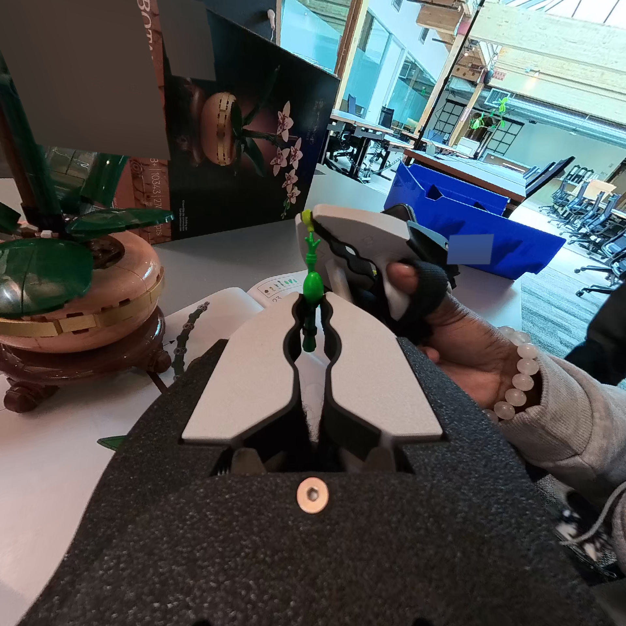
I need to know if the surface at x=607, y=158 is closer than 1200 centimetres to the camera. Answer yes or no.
yes
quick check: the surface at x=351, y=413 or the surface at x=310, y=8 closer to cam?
the surface at x=351, y=413
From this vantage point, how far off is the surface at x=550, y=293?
about 271.9 centimetres
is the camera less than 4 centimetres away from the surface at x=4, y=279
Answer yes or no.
no
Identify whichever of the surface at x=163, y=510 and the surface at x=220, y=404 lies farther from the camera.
the surface at x=220, y=404
